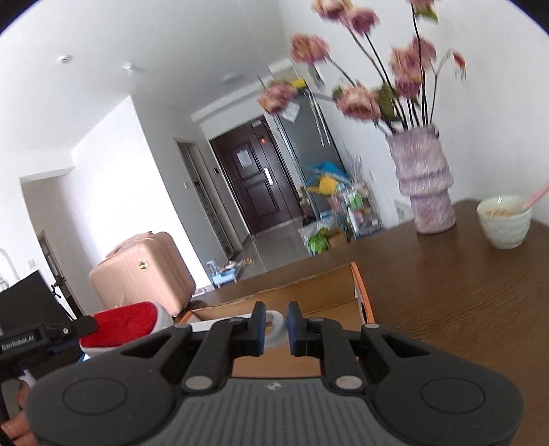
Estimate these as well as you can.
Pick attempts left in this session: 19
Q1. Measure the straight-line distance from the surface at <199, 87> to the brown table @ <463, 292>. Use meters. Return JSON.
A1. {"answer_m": 4.01}

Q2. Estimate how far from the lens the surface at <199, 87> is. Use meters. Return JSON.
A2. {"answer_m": 3.14}

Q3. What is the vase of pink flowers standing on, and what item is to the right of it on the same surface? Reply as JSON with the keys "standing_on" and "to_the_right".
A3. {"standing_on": "brown table", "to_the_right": "white bowl"}

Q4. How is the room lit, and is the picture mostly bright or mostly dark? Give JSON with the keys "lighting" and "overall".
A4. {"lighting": "indoor light with white walls and ceiling", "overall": "mostly bright"}

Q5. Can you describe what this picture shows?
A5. A tilted view of a room with white walls and a dark door, with a brown table holding a vase of pink flowers, a white bowl, a pink case and other items, and black gripper parts along the bottom.

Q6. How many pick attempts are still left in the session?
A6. 19 pick attempts

